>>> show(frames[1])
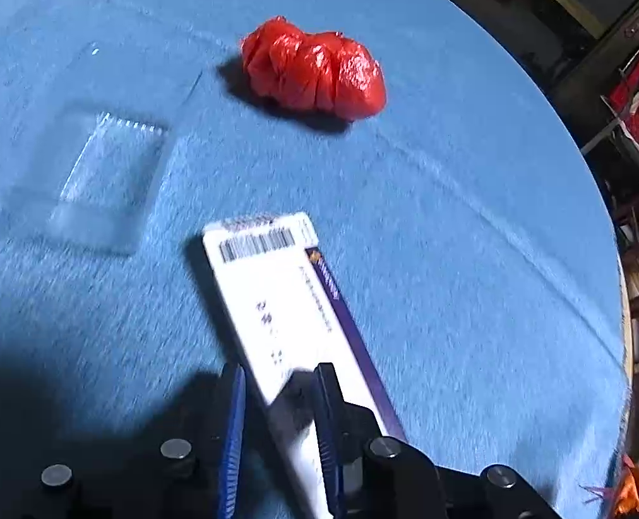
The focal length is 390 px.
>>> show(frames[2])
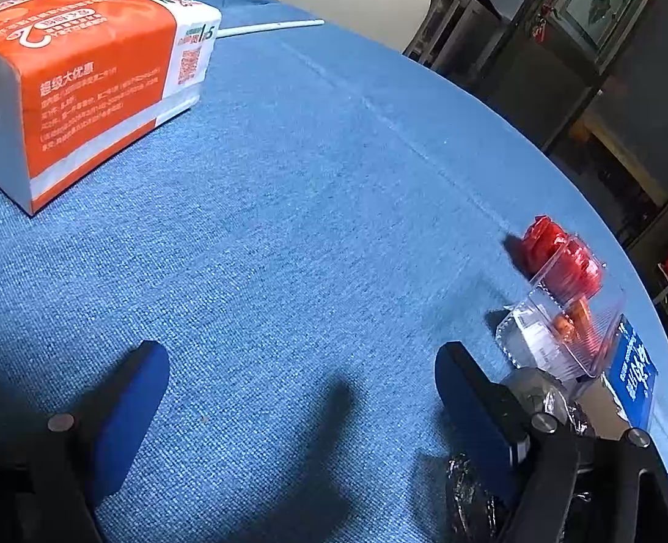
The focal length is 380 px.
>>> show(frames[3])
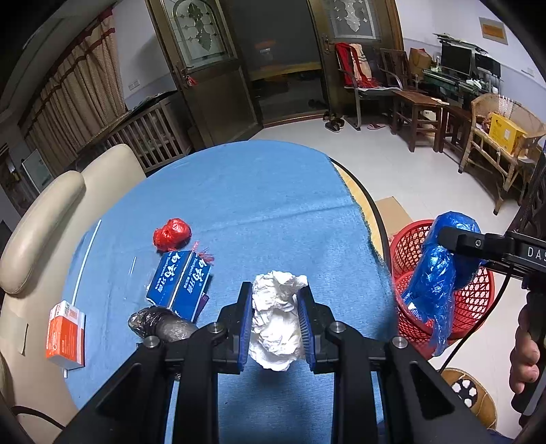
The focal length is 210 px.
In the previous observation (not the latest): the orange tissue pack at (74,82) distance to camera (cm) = 9.9
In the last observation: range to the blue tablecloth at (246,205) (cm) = 41.1
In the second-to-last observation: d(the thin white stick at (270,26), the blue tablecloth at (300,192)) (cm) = 30.6
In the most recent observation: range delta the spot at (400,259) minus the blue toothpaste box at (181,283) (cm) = 11.5
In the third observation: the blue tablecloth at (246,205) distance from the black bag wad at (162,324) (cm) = 27.1
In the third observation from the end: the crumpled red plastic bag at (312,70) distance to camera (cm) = 16.5
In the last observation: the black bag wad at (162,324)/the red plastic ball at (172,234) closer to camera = black bag wad
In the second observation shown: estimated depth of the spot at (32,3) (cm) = 8.9
